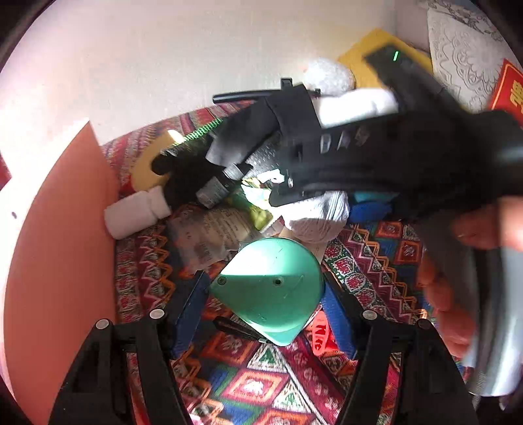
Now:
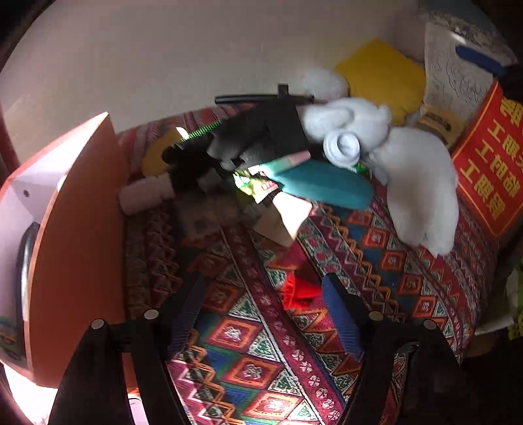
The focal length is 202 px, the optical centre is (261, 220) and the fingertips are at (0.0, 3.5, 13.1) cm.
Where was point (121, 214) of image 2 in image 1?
[109, 238]
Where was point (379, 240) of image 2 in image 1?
[413, 254]
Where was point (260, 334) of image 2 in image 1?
[287, 386]
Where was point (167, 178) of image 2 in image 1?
[160, 192]
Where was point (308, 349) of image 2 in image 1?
[342, 395]
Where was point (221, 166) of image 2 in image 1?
[224, 174]
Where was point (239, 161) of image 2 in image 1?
[246, 167]
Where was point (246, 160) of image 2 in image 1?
[255, 164]
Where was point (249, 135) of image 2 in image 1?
[256, 134]
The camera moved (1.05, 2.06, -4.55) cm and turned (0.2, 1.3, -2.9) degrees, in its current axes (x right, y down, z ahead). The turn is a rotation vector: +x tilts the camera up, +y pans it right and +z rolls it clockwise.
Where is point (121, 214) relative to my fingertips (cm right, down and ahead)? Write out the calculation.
In image 1: (109, 238)
Lens distortion: too large to triangulate
Depth ≈ 22.4 cm
Right of the camera ≈ -18.9 cm
Down from the camera ≈ -0.8 cm
From the fingertips = (right, down, depth) - fingertips = (-18.9, -0.8, 22.4) - (0.0, 3.5, 13.1) = (-18.9, -4.3, 9.3) cm
If I closed now, would that point be between the fingertips? no
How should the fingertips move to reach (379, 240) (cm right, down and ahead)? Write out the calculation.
In image 1: (413, 254)
Lens distortion: too large to triangulate
Depth ≈ 22.1 cm
Right of the camera ≈ 14.7 cm
Down from the camera ≈ 2.4 cm
From the fingertips = (right, down, depth) - fingertips = (14.7, 2.4, 22.1) - (0.0, 3.5, 13.1) = (14.7, -1.1, 9.0) cm
If I closed now, would that point be between the fingertips? no
